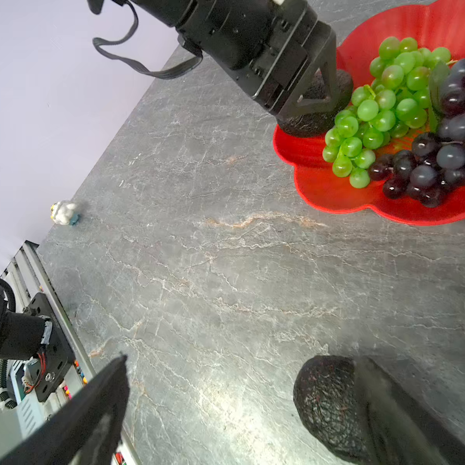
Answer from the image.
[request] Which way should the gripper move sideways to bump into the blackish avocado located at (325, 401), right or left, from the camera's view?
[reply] right
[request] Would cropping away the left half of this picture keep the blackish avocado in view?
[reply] yes
